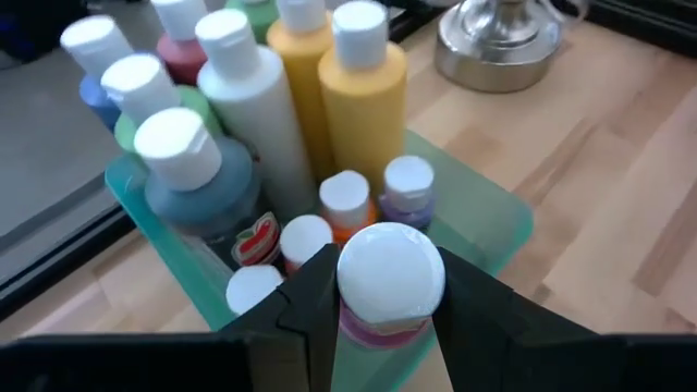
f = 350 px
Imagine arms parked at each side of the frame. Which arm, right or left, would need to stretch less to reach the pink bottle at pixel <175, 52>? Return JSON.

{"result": "left"}

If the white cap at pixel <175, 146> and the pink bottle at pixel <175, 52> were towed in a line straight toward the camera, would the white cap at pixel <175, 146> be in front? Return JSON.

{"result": "yes"}

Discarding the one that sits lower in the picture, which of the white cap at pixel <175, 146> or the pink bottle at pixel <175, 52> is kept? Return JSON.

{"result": "the pink bottle"}

